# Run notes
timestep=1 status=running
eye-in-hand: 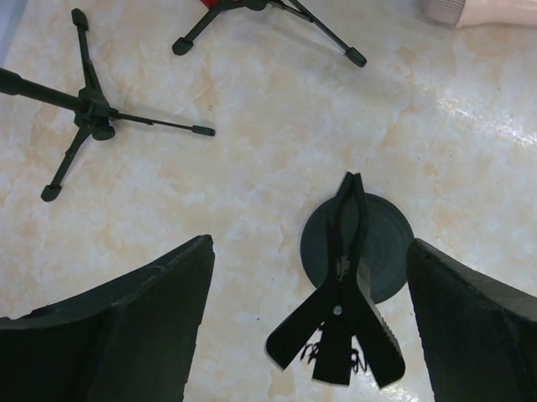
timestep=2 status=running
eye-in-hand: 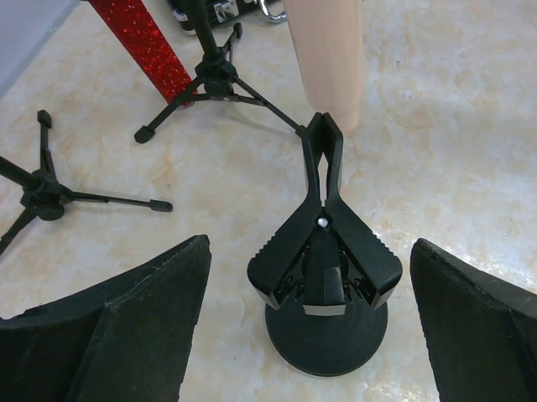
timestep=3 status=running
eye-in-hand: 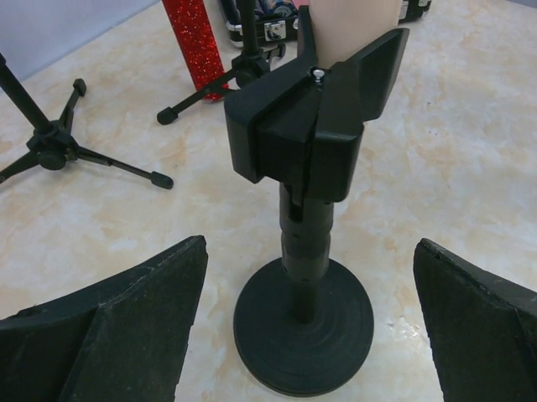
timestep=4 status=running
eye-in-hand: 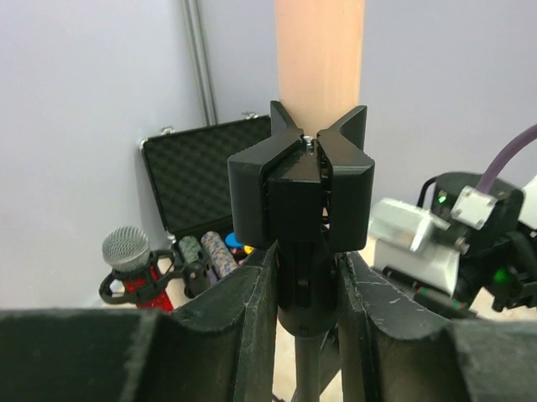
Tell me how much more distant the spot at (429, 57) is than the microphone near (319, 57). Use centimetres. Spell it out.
fifty-two centimetres

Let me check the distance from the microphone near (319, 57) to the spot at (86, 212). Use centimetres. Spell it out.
sixty-four centimetres

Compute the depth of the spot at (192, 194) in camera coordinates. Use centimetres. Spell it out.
seventy-eight centimetres

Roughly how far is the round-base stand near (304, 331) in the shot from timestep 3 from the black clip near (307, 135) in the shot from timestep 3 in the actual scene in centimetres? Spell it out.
twenty-one centimetres

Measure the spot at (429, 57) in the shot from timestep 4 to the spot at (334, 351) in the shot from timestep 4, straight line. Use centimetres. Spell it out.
fifty-nine centimetres

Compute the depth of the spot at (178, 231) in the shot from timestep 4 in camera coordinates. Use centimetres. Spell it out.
seventy-seven centimetres

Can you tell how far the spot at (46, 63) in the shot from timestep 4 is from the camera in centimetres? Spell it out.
fifty-seven centimetres

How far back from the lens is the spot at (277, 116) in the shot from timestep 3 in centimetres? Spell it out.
ten centimetres

